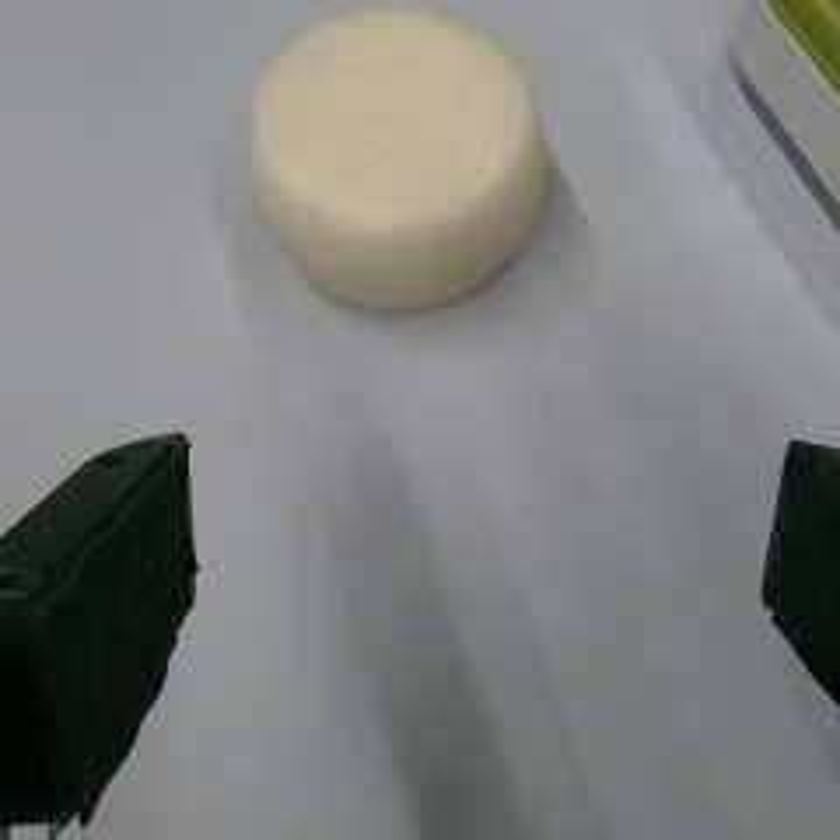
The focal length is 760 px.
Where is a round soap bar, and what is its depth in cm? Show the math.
Position in the image: (397, 155)
Endpoints: (253, 162), (547, 162)
Apparent size = 547 - 253 = 294 px
True size ≈ 6.2 cm
Depth = focal length × true size / apparent size = 760 × 6.2 / 294 = 16.0 cm
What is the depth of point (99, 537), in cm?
7.1
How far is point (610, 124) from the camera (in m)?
0.201
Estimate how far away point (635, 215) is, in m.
0.191
